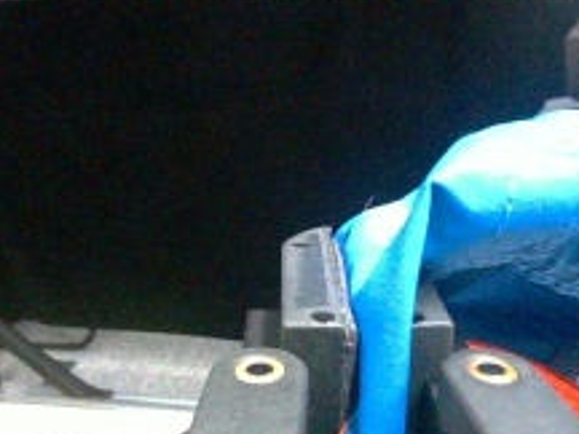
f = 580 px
<question>Say the depth of pixel (553, 226). (Unit: cm) Round it.</question>
<answer>9</answer>
<question>hey which is further back, pixel (84, 330) or pixel (317, 255)</question>
<answer>pixel (84, 330)</answer>
<question>how much further back is pixel (247, 231) compared to pixel (365, 14)
(Unit: cm) Round it.</question>
<answer>23</answer>
<question>For my depth test, please say which of pixel (298, 178) and pixel (314, 346) is the farther object.</question>
<answer>pixel (298, 178)</answer>
